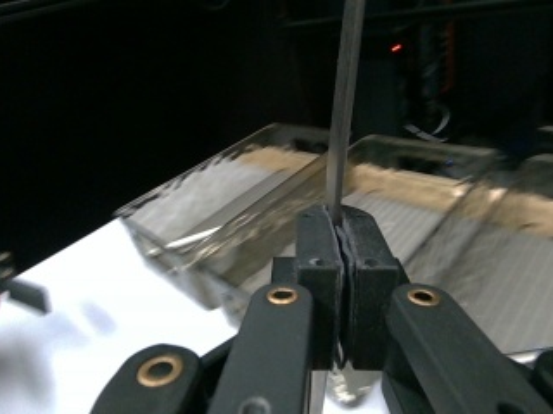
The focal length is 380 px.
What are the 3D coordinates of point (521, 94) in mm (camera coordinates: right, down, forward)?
(851, -394, 1259)

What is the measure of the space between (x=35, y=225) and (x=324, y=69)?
1070 mm

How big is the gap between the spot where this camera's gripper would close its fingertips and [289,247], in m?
0.301

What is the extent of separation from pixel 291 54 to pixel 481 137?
848 mm

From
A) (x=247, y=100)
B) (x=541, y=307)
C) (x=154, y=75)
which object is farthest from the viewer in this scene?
(x=247, y=100)

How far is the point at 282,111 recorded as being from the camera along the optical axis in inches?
56.49

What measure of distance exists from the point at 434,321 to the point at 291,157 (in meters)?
0.517

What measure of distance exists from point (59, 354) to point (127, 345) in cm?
7.5

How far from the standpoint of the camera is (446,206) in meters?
0.400

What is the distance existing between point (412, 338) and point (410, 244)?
331mm

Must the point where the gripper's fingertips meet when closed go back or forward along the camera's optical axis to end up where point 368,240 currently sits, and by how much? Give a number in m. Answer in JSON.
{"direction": "back", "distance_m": 0.024}

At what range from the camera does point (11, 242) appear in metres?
0.980

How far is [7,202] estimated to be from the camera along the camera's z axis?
0.955 m

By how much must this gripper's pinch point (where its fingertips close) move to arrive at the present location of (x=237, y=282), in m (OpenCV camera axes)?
(-0.053, 0.068, 0.270)

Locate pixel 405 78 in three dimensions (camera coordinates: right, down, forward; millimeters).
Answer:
(506, -505, 1446)

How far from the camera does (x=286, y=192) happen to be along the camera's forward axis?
38.8cm

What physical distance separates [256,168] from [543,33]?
112.5 cm

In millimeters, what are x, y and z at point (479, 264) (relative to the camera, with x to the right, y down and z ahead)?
(168, 48, 302)

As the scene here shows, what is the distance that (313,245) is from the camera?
0.282 feet

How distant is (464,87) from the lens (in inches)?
60.02

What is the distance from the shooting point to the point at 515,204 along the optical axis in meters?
0.338

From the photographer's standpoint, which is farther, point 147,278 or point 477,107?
point 477,107

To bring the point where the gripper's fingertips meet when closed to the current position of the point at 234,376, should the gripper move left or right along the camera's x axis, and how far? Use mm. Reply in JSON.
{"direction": "left", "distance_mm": 20}

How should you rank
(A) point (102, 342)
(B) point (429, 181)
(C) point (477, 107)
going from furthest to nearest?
1. (C) point (477, 107)
2. (B) point (429, 181)
3. (A) point (102, 342)

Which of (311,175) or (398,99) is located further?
(398,99)

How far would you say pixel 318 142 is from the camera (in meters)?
0.515

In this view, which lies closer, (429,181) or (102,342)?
(102,342)
